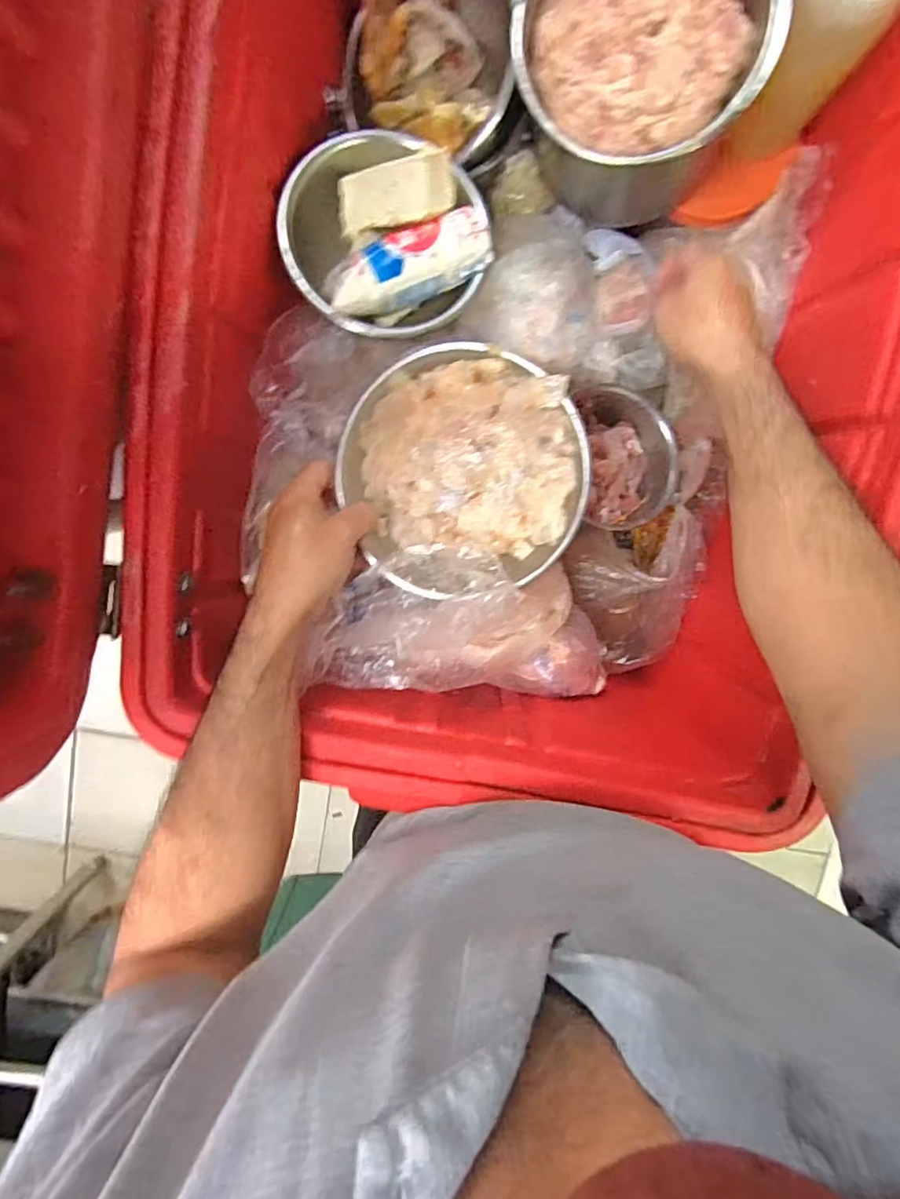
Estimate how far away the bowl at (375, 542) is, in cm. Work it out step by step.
Opposite edges: (333, 468), (591, 468)
Real size ≈ 18.5 cm
Size in the image = 591 − 333 = 258 px
Focal length ≈ 580 px
Distance from the camera = focal length × real size ÷ size in the image = 580 × 18.5 ÷ 258 = 41.6 cm
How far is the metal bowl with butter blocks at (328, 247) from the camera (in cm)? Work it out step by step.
Opposite edges: (275, 229), (490, 229)
Real size ≈ 16.3 cm
Size in the image = 490 − 275 = 215 px
Distance from the camera = focal length × real size ÷ size in the image = 580 × 16.3 ÷ 215 = 44.0 cm
